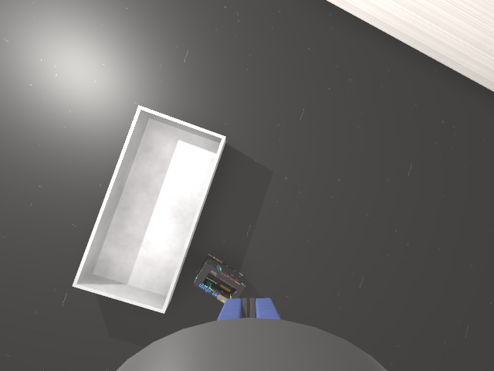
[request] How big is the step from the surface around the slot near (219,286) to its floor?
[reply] Roughly 3.2 cm.
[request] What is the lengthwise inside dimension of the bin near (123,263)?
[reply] Roughly 27.1 cm.
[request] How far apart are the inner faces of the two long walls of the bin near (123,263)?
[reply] Roughly 12.8 cm.
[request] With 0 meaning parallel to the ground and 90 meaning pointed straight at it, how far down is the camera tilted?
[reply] Roughly 85 deg.
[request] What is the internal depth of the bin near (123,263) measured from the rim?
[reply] Roughly 4.7 cm.
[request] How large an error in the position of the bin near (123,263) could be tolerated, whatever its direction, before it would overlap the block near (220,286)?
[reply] Roughly 2.6 cm.
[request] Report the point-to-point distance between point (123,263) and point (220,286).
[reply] Roughly 16.3 cm.
